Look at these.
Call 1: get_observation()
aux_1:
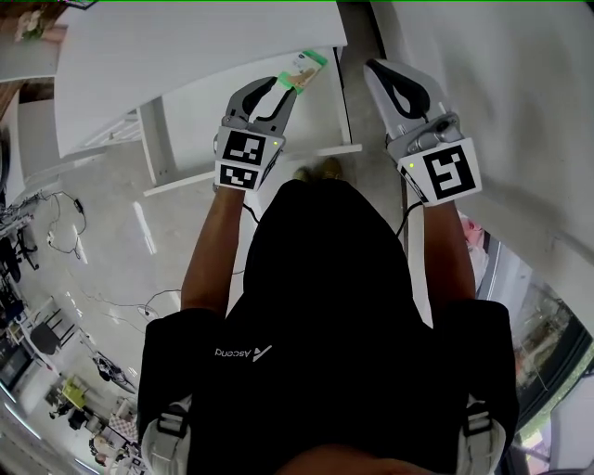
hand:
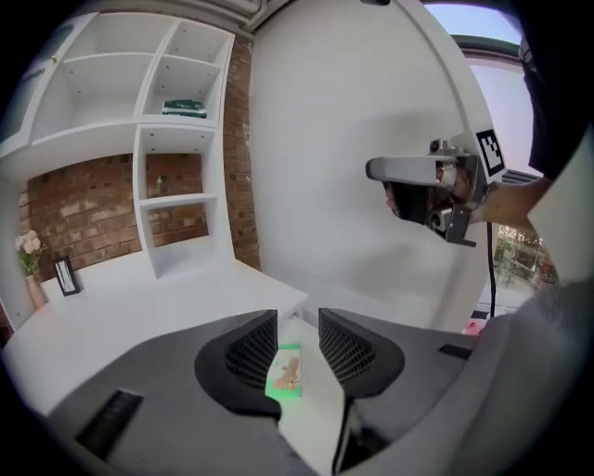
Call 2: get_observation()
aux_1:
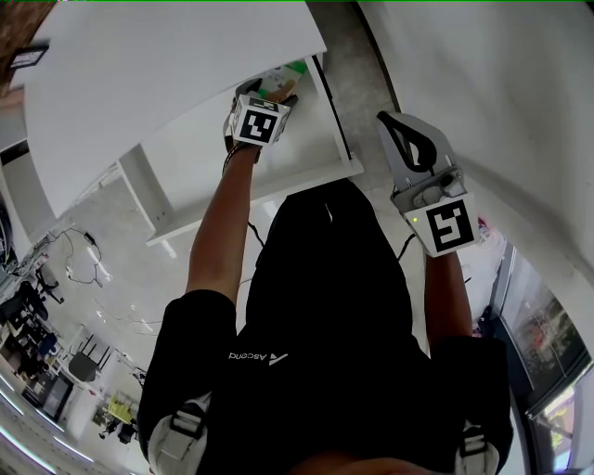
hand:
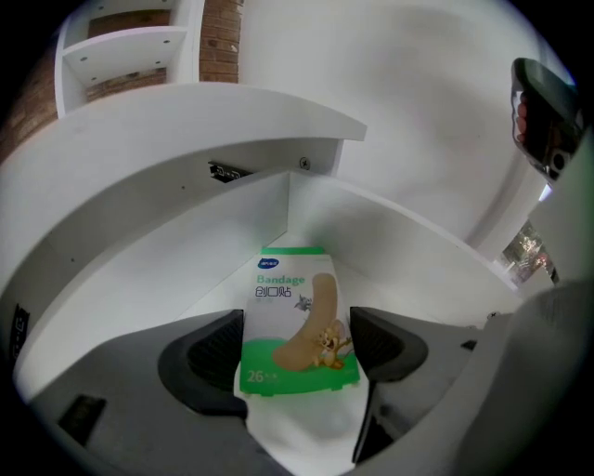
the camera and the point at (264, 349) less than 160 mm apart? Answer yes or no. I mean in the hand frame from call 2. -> yes
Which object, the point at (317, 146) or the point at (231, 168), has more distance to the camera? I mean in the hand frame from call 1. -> the point at (231, 168)
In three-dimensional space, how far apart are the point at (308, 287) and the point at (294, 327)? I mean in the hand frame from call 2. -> 33 mm
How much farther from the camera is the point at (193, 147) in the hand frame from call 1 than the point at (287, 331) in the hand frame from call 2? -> 374 mm
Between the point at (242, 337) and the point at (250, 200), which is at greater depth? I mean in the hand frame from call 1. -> the point at (250, 200)
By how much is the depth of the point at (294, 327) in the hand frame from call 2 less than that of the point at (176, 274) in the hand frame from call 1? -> 277 mm
